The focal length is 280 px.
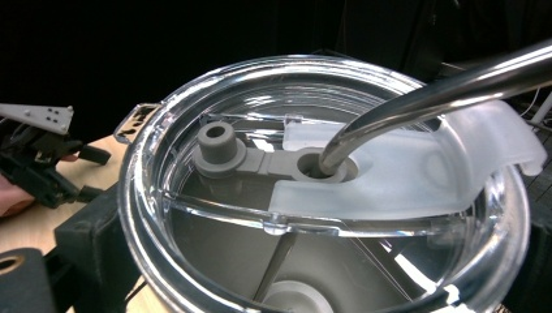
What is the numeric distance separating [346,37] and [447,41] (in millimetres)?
673

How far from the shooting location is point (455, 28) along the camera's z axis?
162.2 cm

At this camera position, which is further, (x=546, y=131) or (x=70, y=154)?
(x=546, y=131)

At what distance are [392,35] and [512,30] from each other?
2.734 ft

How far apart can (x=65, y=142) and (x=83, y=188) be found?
0.090 meters

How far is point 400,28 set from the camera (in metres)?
1.340

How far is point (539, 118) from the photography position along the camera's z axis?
56.94 inches

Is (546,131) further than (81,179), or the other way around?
(546,131)

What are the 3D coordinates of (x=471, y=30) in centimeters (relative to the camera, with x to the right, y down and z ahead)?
(120.5, -76.9, 172.2)

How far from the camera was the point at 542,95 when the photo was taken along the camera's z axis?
1.516 metres

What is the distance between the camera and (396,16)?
1.319 meters

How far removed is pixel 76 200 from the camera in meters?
0.361

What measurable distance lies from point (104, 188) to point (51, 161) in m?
0.079

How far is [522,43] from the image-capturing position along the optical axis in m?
1.609

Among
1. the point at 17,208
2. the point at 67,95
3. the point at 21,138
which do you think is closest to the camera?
the point at 21,138

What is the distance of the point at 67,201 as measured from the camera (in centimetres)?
34.7

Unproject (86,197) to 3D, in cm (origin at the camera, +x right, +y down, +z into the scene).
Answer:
(-24.4, 5.3, 36.3)
